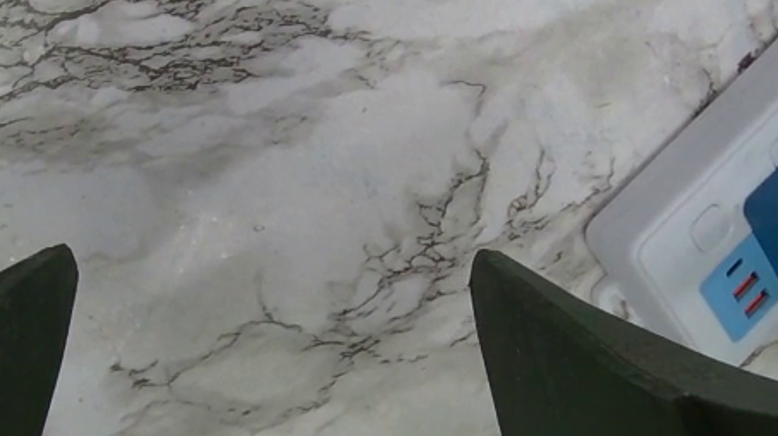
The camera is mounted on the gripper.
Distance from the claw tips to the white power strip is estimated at 16.2 cm.
